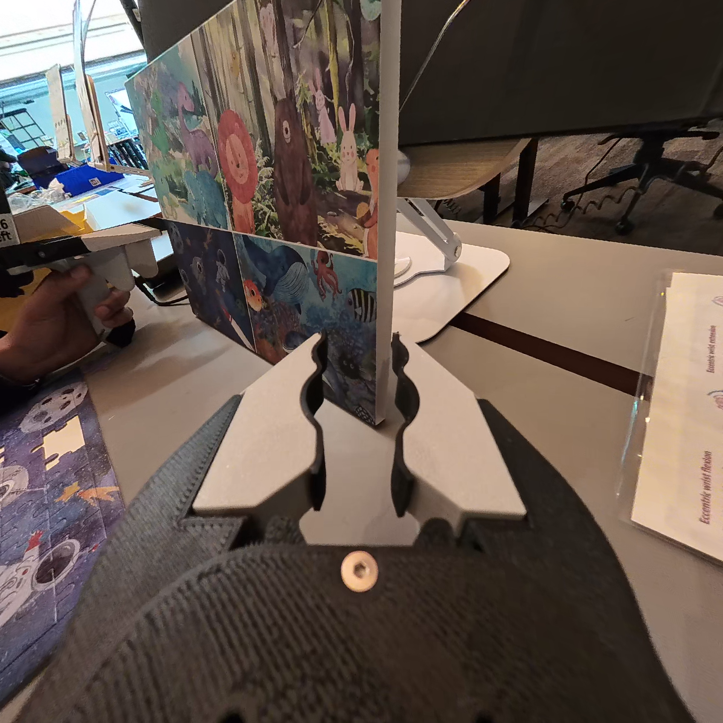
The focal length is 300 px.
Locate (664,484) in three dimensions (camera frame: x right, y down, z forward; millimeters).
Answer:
(145, 59, 146)

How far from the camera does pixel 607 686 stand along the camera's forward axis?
0.039 m

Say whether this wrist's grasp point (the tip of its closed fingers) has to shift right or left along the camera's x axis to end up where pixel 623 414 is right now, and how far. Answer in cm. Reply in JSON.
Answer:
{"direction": "right", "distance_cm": 15.2}

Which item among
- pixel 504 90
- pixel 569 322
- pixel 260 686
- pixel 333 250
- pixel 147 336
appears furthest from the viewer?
pixel 147 336

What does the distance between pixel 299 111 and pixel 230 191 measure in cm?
9.6

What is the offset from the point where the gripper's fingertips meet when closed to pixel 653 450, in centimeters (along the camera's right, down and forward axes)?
(15.1, 6.1, 0.4)

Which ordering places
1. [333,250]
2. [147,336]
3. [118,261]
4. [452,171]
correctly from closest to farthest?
[452,171], [333,250], [118,261], [147,336]

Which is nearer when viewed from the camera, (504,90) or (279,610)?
(279,610)

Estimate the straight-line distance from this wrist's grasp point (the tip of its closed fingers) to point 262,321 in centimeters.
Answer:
13.8

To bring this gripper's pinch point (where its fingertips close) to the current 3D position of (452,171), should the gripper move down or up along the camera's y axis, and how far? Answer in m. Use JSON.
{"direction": "up", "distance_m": 0.076}

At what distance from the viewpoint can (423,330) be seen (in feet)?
0.858

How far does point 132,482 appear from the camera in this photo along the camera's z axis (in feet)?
0.731

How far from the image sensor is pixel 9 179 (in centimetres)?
233.4

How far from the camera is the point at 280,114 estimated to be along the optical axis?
0.155 m

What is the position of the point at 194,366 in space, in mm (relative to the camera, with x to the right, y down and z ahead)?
(-170, 5, 307)

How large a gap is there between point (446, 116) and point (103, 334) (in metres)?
0.404

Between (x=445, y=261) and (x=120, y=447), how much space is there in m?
0.336

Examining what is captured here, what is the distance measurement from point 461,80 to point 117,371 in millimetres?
392

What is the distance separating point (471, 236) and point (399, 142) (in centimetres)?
24.2

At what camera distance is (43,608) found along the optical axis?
0.569 feet

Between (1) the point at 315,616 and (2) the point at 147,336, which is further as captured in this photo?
(2) the point at 147,336

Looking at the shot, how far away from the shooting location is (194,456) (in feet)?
0.242

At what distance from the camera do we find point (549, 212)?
1.766 metres

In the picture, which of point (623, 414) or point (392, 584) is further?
point (623, 414)

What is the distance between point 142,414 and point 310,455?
10.69 inches

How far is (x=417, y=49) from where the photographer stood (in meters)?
0.128

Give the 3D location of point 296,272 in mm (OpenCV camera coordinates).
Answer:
(-43, -59, 200)
